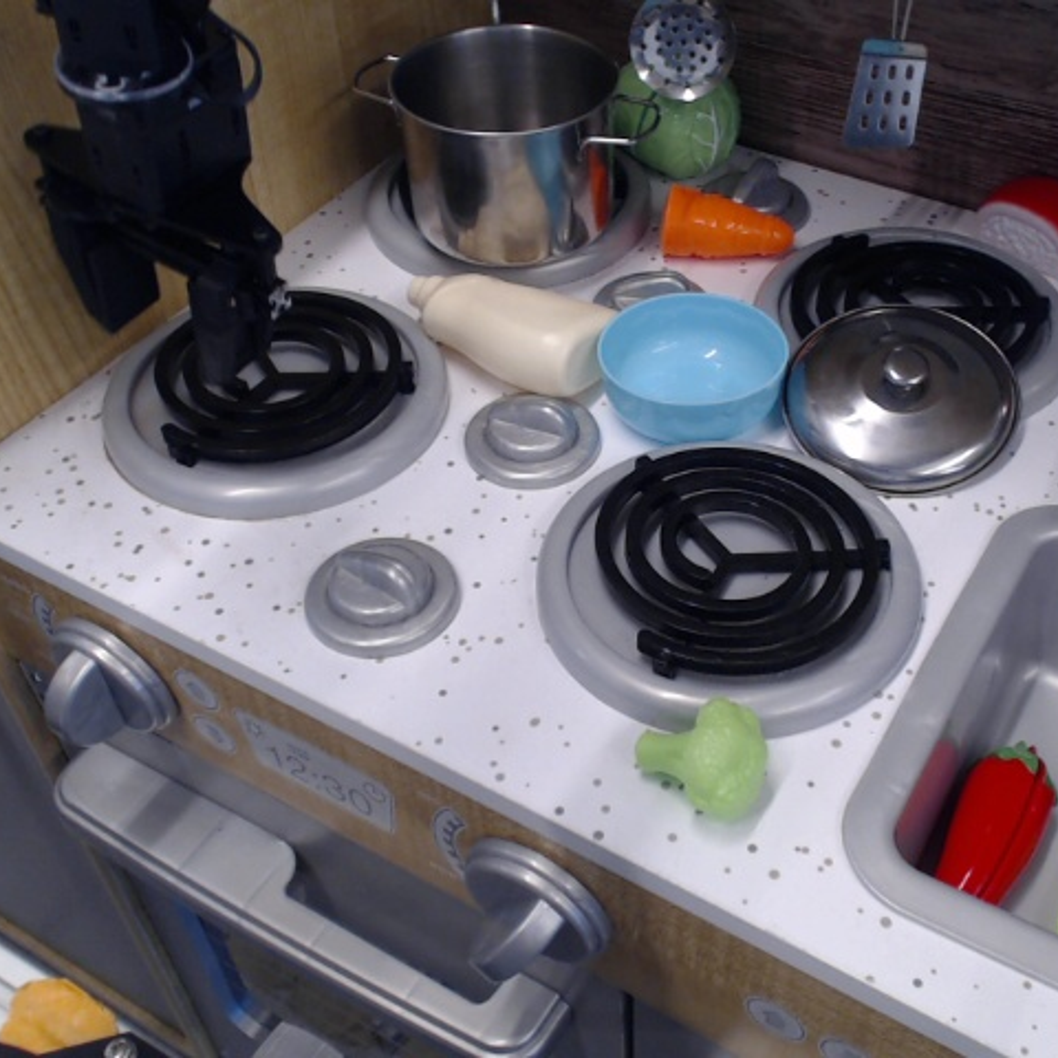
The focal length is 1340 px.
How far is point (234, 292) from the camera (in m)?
0.431
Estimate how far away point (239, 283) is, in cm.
43.1
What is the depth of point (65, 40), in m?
0.383
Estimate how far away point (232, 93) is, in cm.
42.4
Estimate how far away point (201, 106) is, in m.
0.414
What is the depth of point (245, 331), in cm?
46.2
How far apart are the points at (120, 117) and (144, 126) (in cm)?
0.8
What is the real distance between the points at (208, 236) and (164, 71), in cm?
5.1
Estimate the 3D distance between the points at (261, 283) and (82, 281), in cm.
7.5
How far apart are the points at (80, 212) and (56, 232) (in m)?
0.011
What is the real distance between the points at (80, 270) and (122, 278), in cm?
1.8
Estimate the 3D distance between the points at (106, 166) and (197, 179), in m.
0.027
